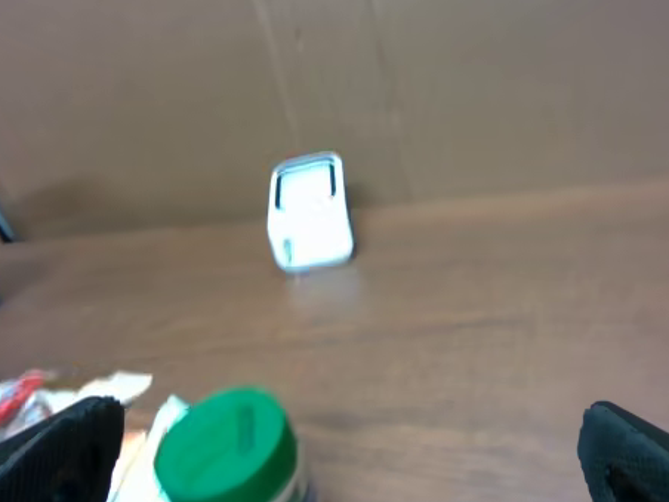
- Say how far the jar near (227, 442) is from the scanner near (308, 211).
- 0.329 m
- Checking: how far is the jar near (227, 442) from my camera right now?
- 0.231 m
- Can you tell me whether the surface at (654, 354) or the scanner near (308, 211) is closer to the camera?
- The surface at (654, 354)
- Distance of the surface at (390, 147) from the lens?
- 0.621 m
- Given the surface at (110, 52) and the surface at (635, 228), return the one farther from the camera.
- The surface at (110, 52)
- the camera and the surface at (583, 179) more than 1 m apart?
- No
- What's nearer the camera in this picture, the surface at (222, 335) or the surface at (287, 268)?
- The surface at (222, 335)
